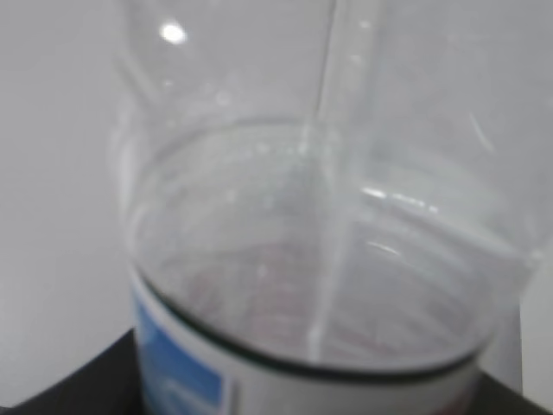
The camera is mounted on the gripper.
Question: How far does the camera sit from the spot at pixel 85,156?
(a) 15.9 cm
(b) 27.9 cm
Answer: b

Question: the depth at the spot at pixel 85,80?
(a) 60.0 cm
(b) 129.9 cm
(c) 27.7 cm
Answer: c

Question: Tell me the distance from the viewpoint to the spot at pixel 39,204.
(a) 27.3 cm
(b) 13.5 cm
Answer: a

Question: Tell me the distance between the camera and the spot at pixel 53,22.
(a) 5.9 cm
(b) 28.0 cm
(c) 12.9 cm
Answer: b

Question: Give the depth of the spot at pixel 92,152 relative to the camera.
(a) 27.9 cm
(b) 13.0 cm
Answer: a

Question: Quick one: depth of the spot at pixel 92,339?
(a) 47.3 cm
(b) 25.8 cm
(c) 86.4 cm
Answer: b

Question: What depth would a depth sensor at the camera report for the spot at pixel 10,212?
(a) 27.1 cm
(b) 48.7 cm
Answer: a

